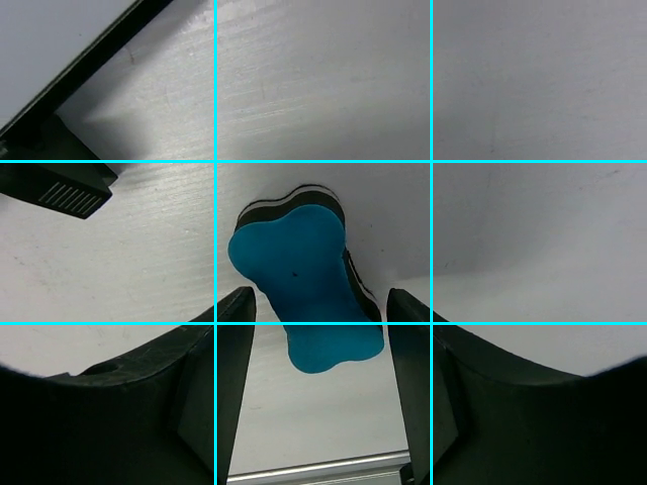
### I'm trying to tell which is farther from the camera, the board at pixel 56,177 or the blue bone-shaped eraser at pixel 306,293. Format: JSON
{"estimate": "blue bone-shaped eraser"}

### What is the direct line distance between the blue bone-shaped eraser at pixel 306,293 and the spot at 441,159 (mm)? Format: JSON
{"estimate_mm": 64}

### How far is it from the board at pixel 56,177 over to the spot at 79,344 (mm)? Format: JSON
{"estimate_mm": 102}

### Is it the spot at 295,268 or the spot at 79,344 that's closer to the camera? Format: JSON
{"estimate": "spot at 295,268"}

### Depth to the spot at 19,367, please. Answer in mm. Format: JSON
{"estimate_mm": 183}

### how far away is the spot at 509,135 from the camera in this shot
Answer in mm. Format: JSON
{"estimate_mm": 130}

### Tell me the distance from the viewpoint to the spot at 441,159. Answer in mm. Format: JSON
{"estimate_mm": 134}

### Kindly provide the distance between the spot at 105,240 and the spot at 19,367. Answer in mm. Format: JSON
{"estimate_mm": 91}

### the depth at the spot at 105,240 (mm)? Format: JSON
{"estimate_mm": 148}

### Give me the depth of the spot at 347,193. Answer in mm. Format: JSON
{"estimate_mm": 140}

